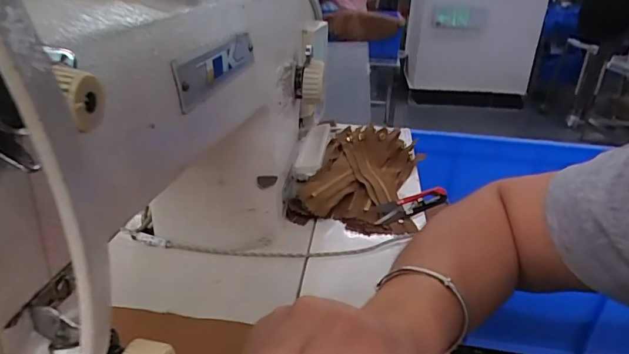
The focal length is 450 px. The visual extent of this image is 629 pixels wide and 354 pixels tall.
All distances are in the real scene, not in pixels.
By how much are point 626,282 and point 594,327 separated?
0.383 metres

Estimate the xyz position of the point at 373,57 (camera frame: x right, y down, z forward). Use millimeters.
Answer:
(275, -555, 2118)

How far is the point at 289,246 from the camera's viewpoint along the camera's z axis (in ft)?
1.333

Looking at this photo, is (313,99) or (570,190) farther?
(313,99)

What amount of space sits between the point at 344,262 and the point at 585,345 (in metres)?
0.432

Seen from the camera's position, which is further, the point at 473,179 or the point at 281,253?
the point at 473,179

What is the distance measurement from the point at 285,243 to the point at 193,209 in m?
0.087

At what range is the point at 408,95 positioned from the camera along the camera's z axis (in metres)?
2.857

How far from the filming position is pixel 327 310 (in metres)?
0.184

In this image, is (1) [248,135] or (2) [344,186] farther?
(2) [344,186]

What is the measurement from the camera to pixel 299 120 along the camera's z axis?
503mm

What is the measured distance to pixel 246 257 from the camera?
396 mm

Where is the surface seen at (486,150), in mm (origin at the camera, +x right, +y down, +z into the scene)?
(322, -49, 850)

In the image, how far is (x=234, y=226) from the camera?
15.30 inches

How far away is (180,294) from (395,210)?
0.220 meters

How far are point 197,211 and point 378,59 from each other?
1932 millimetres

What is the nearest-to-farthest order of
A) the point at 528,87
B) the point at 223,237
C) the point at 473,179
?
the point at 223,237 → the point at 473,179 → the point at 528,87

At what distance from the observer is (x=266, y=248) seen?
0.405 metres

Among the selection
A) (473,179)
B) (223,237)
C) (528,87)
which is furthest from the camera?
(528,87)

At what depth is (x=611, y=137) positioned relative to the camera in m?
2.375

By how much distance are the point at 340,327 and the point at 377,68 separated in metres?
2.210

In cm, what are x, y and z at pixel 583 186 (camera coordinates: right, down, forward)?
(18.5, 0.7, 31.2)

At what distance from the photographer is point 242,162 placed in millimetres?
355
